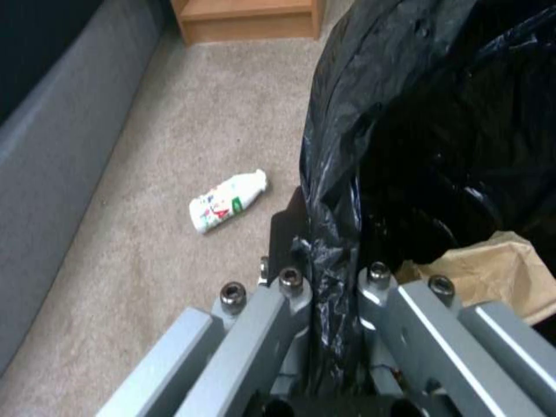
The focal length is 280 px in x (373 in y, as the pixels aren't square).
- larger camera distance point [282, 158] or point [511, 240]: point [282, 158]
- depth to point [104, 382]: 444 mm
- depth to point [216, 108]: 697 mm
- farther of point [95, 123] and point [59, 120]: point [95, 123]
